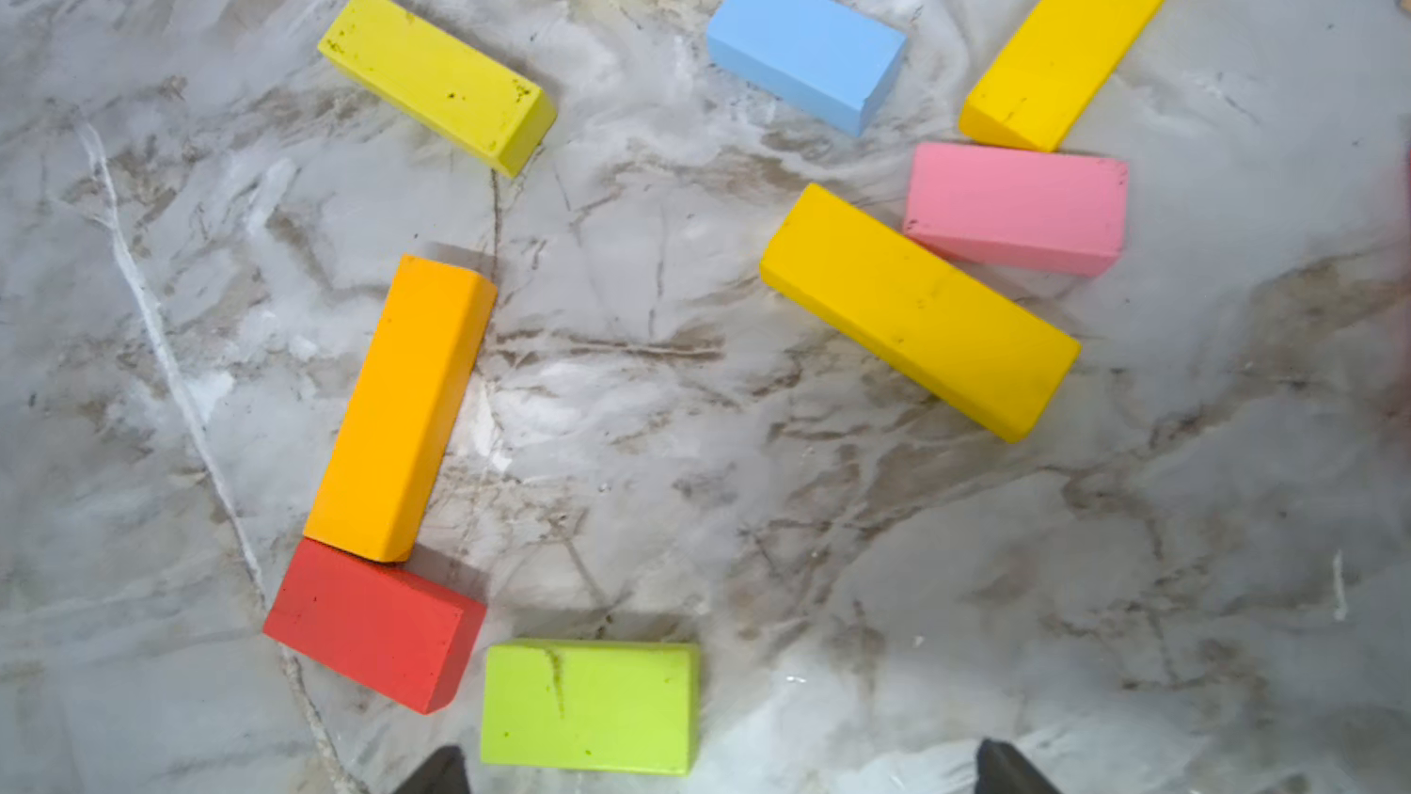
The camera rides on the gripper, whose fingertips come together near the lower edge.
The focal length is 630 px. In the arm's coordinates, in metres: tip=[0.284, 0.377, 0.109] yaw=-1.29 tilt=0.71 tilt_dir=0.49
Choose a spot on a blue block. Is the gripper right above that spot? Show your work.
Blue block: pixel (806, 46)
Where the gripper would land: (785, 681)
Error right in the picture ~ 0.012 m
Error up in the picture ~ 0.181 m
Picture right, in the arm's axes = (cos(yaw), sin(yaw)) = (cos(-1.29), sin(-1.29)) = (0.277, -0.961)
Picture up, in the arm's axes = (-sin(yaw), cos(yaw)) = (0.961, 0.277)
Move = error right * picture right + error up * picture up = 0.012 * (0.277, -0.961) + 0.181 * (0.961, 0.277) = (0.177, 0.039) m
Goal = tip + move = (0.284, 0.377) + (0.177, 0.039) = (0.461, 0.416) m
Length of the move = sqrt(0.177**2 + 0.039**2) = 0.181 m
Lined up (within 0.02 m)? 0.181 >= 0.02, so no
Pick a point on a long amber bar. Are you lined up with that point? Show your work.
Long amber bar: pixel (399, 407)
Where the gripper would land: (785, 681)
Error right in the picture ~ -0.119 m
Error up in the picture ~ 0.075 m
Picture right, in the arm's axes = (cos(yaw), sin(yaw)) = (cos(-1.29), sin(-1.29)) = (0.277, -0.961)
Picture up, in the arm's axes = (-sin(yaw), cos(yaw)) = (0.961, 0.277)
Move = error right * picture right + error up * picture up = -0.119 * (0.277, -0.961) + 0.075 * (0.961, 0.277) = (0.039, 0.135) m
Goal = tip + move = (0.284, 0.377) + (0.039, 0.135) = (0.323, 0.512) m
Length of the move = sqrt(0.039**2 + 0.135**2) = 0.141 m
Lined up (within 0.02 m)? 0.141 >= 0.02, so no
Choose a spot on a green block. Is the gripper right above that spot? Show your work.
Green block: pixel (591, 706)
Where the gripper would land: (785, 681)
Error right in the picture ~ -0.053 m
Error up in the picture ~ -0.006 m
Picture right, in the arm's axes = (cos(yaw), sin(yaw)) = (cos(-1.29), sin(-1.29)) = (0.277, -0.961)
Picture up, in the arm's axes = (-sin(yaw), cos(yaw)) = (0.961, 0.277)
Move = error right * picture right + error up * picture up = -0.053 * (0.277, -0.961) + (-0.006) * (0.961, 0.277) = (-0.020, 0.049) m
Goal = tip + move = (0.284, 0.377) + (-0.020, 0.049) = (0.264, 0.426) m
Length of the move = sqrt((-0.020)**2 + 0.049**2) = 0.053 m
Lined up (within 0.02 m)? 0.053 >= 0.02, so no
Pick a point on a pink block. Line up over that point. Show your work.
Pink block: pixel (1017, 210)
Where the gripper would land: (785, 681)
Error right in the picture ~ 0.070 m
Error up in the picture ~ 0.123 m
Picture right, in the arm's axes = (cos(yaw), sin(yaw)) = (cos(-1.29), sin(-1.29)) = (0.277, -0.961)
Picture up, in the arm's axes = (-sin(yaw), cos(yaw)) = (0.961, 0.277)
Move = error right * picture right + error up * picture up = 0.070 * (0.277, -0.961) + 0.123 * (0.961, 0.277) = (0.138, -0.033) m
Goal = tip + move = (0.284, 0.377) + (0.138, -0.033) = (0.422, 0.344) m
Length of the move = sqrt(0.138**2 + (-0.033)**2) = 0.142 m
Already lined up (within 0.02 m)? 0.142 >= 0.02, so no
